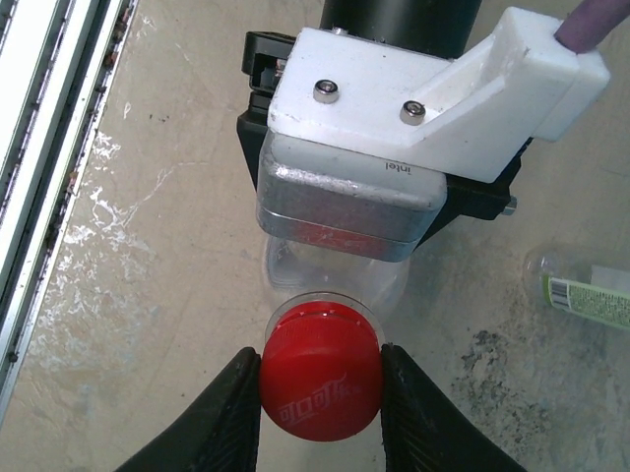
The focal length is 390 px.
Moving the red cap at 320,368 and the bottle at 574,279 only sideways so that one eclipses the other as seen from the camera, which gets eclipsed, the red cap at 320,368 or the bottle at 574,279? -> the bottle
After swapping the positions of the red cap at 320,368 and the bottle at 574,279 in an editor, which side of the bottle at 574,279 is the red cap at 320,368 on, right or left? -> right
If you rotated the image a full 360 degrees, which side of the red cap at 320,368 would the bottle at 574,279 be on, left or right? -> right
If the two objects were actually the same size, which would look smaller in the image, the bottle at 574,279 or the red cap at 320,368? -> the bottle
